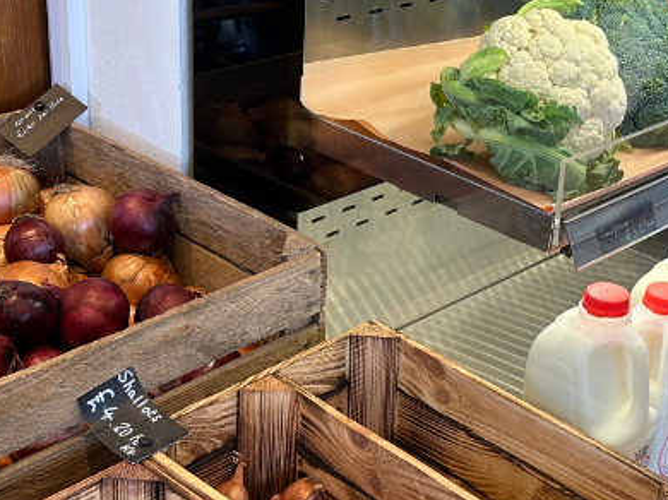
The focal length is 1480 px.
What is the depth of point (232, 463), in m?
1.47
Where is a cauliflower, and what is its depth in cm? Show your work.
Pixel: (562, 67)
Edge pixels: (514, 14), (617, 127)
Span in pixels = sqrt((617 - 514)**2 + (127 - 14)**2) = 153 px
Actual span ~ 16.1 cm
Distance = focal length * actual span / span in pixels = 1480 * 16.1 / 153 = 155.7 cm
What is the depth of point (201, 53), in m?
1.78
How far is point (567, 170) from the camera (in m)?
1.46
